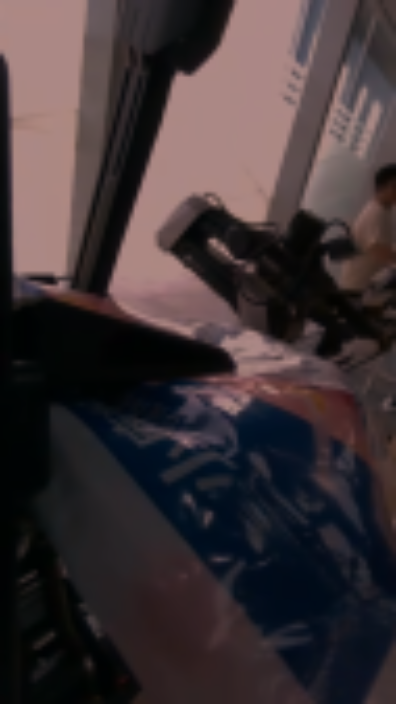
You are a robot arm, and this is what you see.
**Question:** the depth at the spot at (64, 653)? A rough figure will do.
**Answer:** Roughly 82 cm.

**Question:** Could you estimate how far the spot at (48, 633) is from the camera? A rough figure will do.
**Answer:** That's 82 cm.

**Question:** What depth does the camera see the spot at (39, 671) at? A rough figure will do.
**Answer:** Looks like 77 cm.

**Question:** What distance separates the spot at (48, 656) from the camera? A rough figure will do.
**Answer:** About 80 cm.

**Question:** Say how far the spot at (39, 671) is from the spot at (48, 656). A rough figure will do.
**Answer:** About 3 cm.

